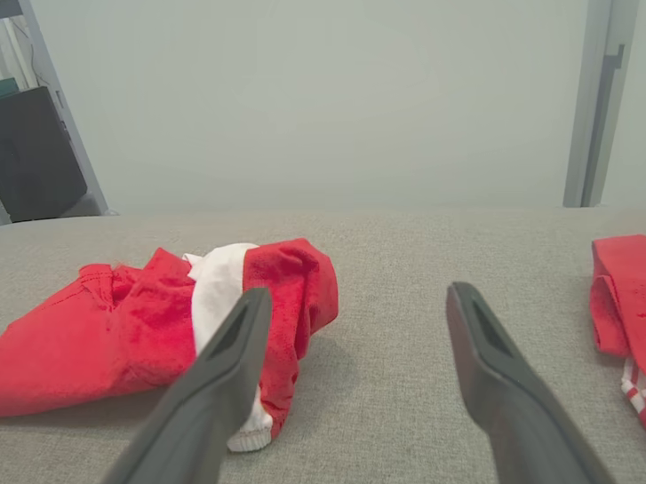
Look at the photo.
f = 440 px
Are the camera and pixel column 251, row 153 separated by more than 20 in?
yes

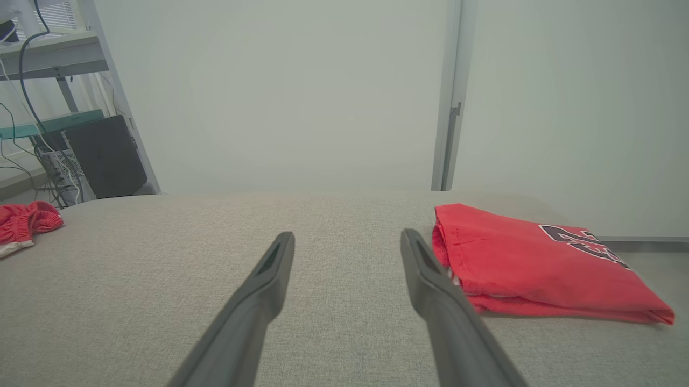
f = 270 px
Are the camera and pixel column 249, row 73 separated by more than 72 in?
no

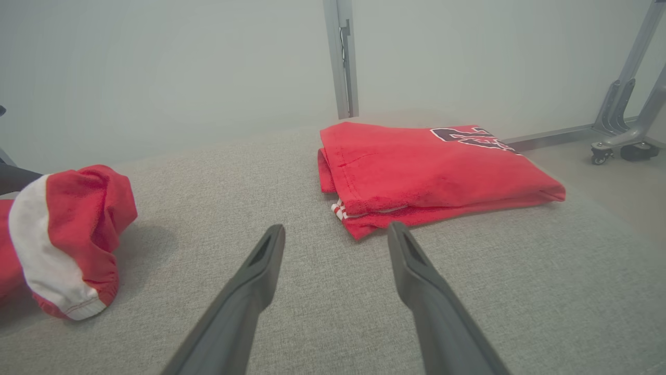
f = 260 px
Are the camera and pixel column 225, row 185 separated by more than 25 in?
no

